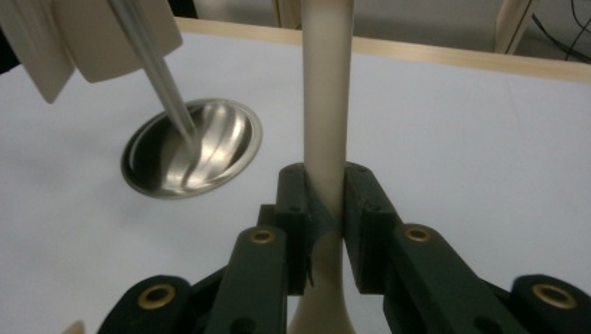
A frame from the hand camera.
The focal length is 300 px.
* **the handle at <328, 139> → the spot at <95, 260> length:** 25.3cm.
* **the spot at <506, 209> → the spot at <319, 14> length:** 23.1cm.
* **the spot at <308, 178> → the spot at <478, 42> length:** 195.8cm.
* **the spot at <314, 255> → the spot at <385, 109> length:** 27.4cm.
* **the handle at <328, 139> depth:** 8.0cm.
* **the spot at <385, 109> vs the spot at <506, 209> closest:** The spot at <506, 209>.
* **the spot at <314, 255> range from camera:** 9.1cm.
